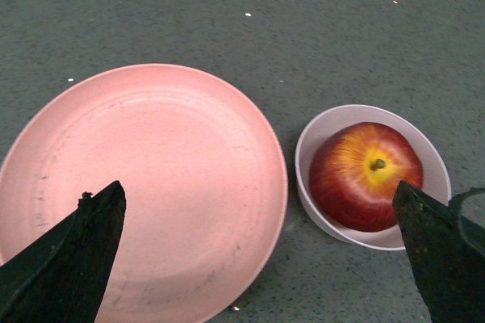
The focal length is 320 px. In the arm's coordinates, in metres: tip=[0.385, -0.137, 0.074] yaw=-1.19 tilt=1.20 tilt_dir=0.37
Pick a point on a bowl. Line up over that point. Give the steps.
Bowl: at (344, 116)
Going straight down, the gripper lands at: (231, 297)
Error right in the image ≈ 0.097 m
Error up in the image ≈ 0.138 m
Image right, in the arm's axes = (cos(yaw), sin(yaw)) = (cos(-1.19), sin(-1.19)) = (0.372, -0.928)
Image up, in the arm's axes = (-sin(yaw), cos(yaw)) = (0.928, 0.372)
Move = error right * image right + error up * image up = 0.097 * (0.372, -0.928) + 0.138 * (0.928, 0.372) = (0.164, -0.039) m
New position = tip + move = (0.385, -0.137) + (0.164, -0.039) = (0.549, -0.176) m
Length of the move = sqrt(0.164^2 + (-0.039)^2) = 0.169 m
Lined up before the move (within 0.02 m)? 0.169 >= 0.02, so no
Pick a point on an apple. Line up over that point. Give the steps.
Apple: at (358, 169)
Going straight down, the gripper lands at: (231, 297)
Error right in the image ≈ 0.084 m
Error up in the image ≈ 0.070 m
Image right, in the arm's axes = (cos(yaw), sin(yaw)) = (cos(-1.19), sin(-1.19)) = (0.372, -0.928)
Image up, in the arm's axes = (-sin(yaw), cos(yaw)) = (0.928, 0.372)
Move = error right * image right + error up * image up = 0.084 * (0.372, -0.928) + 0.070 * (0.928, 0.372) = (0.096, -0.052) m
New position = tip + move = (0.385, -0.137) + (0.096, -0.052) = (0.481, -0.189) m
Length of the move = sqrt(0.096^2 + (-0.052)^2) = 0.109 m
Lined up before the move (within 0.02 m)? 0.109 >= 0.02, so no
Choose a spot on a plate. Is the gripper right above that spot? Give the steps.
Plate: at (193, 153)
Going straight down, the gripper lands at: (231, 297)
Error right in the image ≈ -0.033 m
Error up in the image ≈ 0.119 m
Image right, in the arm's axes = (cos(yaw), sin(yaw)) = (cos(-1.19), sin(-1.19)) = (0.372, -0.928)
Image up, in the arm's axes = (-sin(yaw), cos(yaw)) = (0.928, 0.372)
Move = error right * image right + error up * image up = -0.033 * (0.372, -0.928) + 0.119 * (0.928, 0.372) = (0.098, 0.075) m
New position = tip + move = (0.385, -0.137) + (0.098, 0.075) = (0.483, -0.062) m
Length of the move = sqrt(0.098^2 + 0.075^2) = 0.123 m
Lined up (within 0.02 m)? 0.123 >= 0.02, so no
